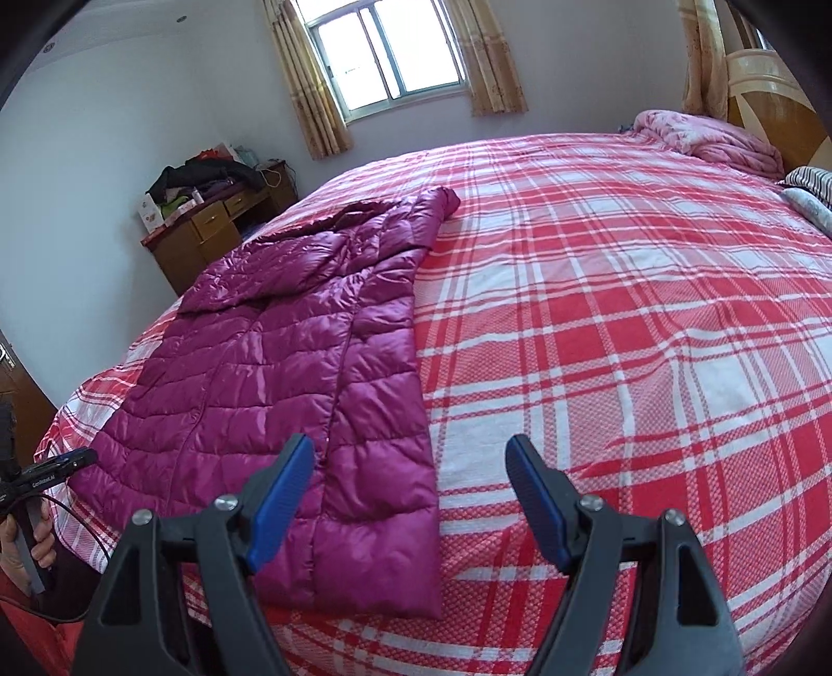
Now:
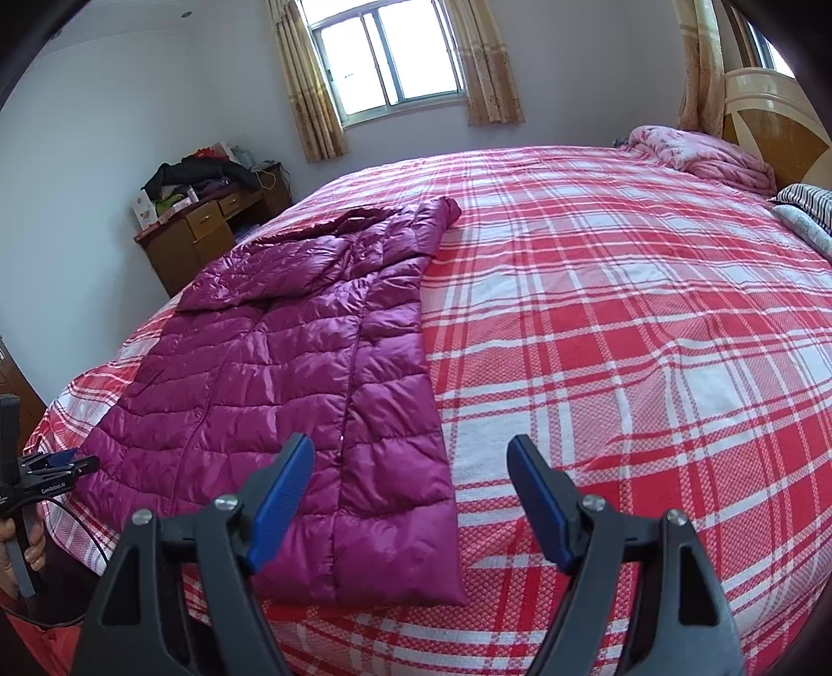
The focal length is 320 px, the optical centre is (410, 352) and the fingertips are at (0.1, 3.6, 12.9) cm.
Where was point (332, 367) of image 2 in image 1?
[321, 366]
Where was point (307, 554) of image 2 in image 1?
[288, 558]
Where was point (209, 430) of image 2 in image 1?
[203, 432]
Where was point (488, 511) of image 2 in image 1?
[474, 519]
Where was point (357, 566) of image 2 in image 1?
[335, 573]
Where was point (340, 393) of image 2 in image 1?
[328, 393]
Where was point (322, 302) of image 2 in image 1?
[315, 300]
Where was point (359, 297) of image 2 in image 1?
[352, 293]
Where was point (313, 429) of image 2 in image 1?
[300, 430]
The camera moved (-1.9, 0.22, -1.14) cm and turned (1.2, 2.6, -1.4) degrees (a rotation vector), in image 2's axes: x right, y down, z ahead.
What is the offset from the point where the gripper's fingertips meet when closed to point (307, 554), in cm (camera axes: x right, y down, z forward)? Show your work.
In image 1: (288, 558)
Lens distortion: too large to triangulate
Estimated depth ~ 15.0 cm
Right of the camera ~ -6.0 cm
Down from the camera ~ 11.6 cm
From the fingertips = (right, down, depth) - fingertips = (-6.0, 11.6, 15.0) - (0.1, 3.6, 12.9) = (-6.1, 8.0, 2.1) cm
Would closing now pinch that exact spot? no
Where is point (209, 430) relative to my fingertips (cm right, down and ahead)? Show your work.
In image 1: (203, 432)
Lens distortion: too large to triangulate
Estimated depth ~ 24.5 cm
Right of the camera ~ -18.4 cm
Down from the camera ~ 7.2 cm
From the fingertips = (right, down, depth) - fingertips = (-18.4, 7.2, 24.5) - (0.1, 3.6, 12.9) = (-18.5, 3.6, 11.6) cm
Would closing now pinch that exact spot? no
